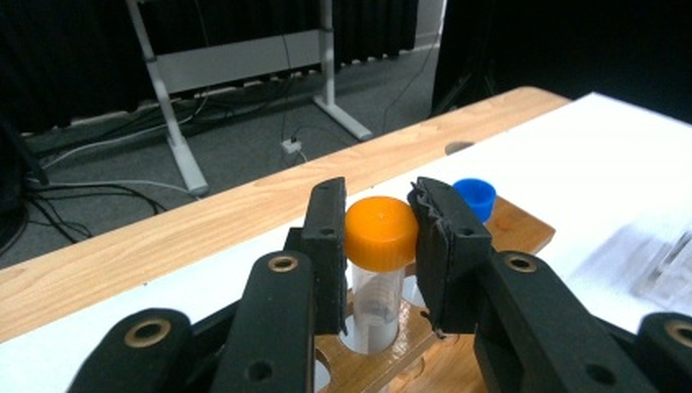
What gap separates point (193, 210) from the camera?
339 mm

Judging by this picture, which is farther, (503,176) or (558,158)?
(558,158)

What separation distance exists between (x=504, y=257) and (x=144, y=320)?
0.068m

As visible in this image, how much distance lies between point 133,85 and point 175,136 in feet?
1.771

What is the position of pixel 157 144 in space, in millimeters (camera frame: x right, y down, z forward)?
(-844, -231, 1590)

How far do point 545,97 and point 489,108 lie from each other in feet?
0.345

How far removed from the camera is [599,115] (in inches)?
17.98

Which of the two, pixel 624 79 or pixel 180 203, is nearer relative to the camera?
pixel 624 79

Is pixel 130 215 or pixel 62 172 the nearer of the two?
pixel 130 215

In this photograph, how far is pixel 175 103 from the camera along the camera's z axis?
1.821 metres

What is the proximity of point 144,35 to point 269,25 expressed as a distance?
28.83 inches

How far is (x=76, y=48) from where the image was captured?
5.098 ft

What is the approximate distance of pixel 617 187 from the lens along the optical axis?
33.7 centimetres

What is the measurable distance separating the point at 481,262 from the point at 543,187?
309mm

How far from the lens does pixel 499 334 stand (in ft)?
0.223

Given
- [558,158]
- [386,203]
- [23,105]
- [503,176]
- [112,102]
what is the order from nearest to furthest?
1. [386,203]
2. [503,176]
3. [558,158]
4. [23,105]
5. [112,102]

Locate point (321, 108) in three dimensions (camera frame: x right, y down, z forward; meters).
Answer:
(-0.127, -0.453, 1.841)

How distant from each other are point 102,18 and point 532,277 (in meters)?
2.015

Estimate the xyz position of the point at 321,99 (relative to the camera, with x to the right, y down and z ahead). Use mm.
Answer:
(-129, -513, 1875)

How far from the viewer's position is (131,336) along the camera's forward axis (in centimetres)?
5.7

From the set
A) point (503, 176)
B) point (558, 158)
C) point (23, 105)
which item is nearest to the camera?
point (503, 176)

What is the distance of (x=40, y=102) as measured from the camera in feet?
5.143

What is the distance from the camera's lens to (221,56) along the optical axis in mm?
1457
